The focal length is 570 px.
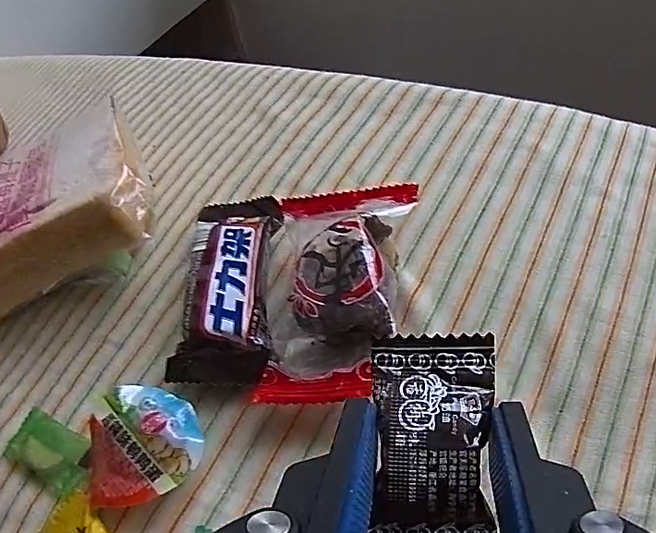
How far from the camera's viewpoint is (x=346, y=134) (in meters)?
0.27

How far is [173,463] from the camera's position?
16.9cm

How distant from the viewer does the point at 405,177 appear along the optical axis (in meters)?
0.25

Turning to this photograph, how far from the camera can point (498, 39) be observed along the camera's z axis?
0.66 m

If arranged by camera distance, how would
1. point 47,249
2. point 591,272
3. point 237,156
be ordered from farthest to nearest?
point 237,156, point 47,249, point 591,272

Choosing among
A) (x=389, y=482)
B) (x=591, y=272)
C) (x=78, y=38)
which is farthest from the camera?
(x=78, y=38)

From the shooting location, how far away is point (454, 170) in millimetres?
245

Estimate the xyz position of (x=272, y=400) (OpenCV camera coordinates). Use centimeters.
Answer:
(-1.8, 4.2, 17.7)

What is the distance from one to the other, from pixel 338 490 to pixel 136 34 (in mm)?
708

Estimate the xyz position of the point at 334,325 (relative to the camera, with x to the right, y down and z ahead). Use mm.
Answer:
(2, 19, 181)

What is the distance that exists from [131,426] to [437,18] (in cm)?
65.6

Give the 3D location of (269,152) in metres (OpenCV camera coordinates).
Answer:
(-0.030, -0.055, 0.275)

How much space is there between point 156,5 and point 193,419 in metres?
0.65

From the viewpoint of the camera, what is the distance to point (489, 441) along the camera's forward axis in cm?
11.2

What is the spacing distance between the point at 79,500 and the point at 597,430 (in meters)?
0.17

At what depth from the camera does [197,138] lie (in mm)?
294

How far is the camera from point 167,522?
0.17 metres

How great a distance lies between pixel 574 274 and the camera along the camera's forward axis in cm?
19.8

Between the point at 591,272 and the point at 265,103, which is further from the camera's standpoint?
the point at 265,103

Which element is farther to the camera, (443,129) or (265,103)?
(265,103)

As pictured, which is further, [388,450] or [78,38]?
[78,38]

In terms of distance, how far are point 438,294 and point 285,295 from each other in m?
0.06

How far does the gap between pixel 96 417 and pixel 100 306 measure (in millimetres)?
69
